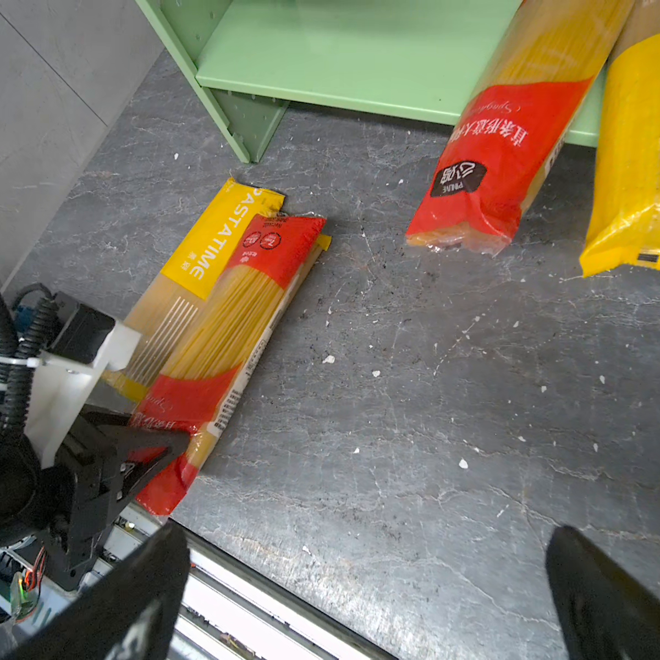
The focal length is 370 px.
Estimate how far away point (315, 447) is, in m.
0.358
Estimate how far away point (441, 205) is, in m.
0.242
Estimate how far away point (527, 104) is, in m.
0.235
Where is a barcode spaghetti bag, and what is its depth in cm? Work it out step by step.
Pixel: (500, 152)
Endpoints: (473, 97), (560, 142)
Span in the image = sqrt((560 - 473)**2 + (142 - 97)**2) = 98 px
Physical span ~ 6.5 cm
Depth = focal length * physical span / span in the image = 370 * 6.5 / 98 = 24.5 cm
